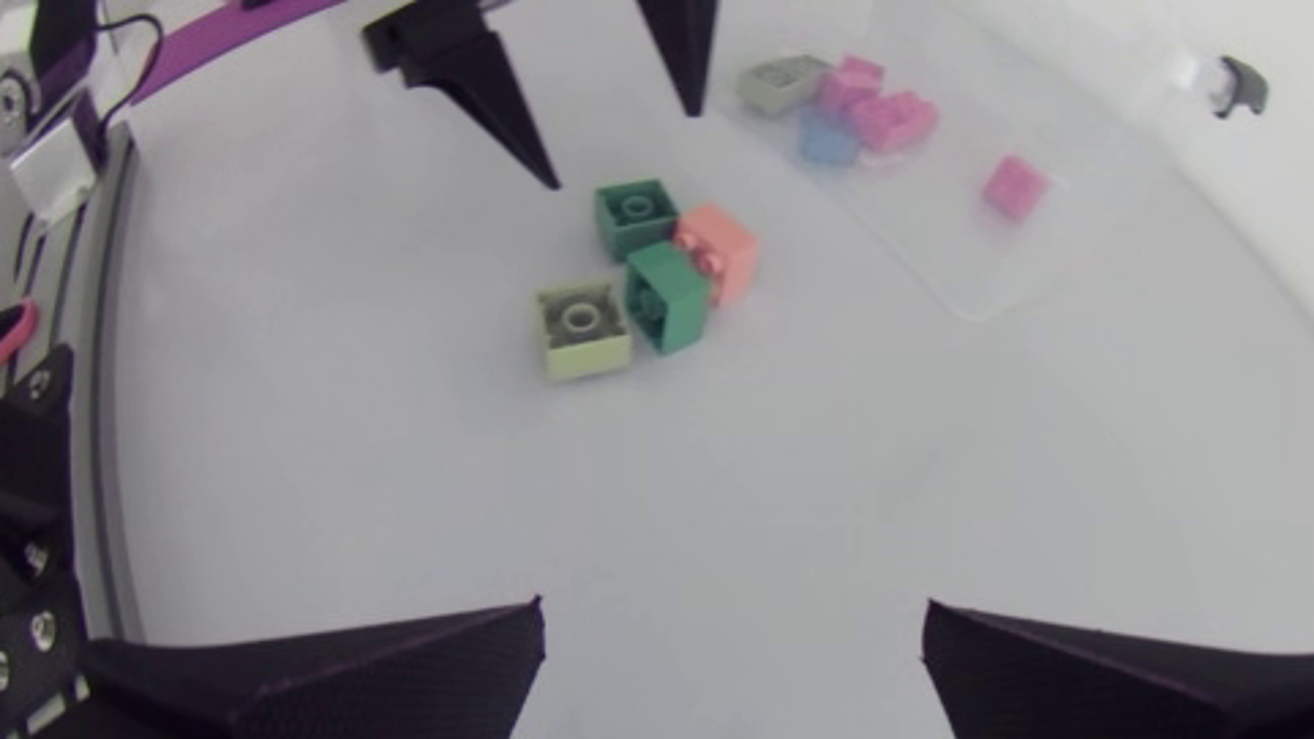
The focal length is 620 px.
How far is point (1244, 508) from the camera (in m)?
0.277
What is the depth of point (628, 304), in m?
0.250
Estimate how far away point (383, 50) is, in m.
0.156
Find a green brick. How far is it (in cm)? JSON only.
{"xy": [666, 284], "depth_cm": 22.6}
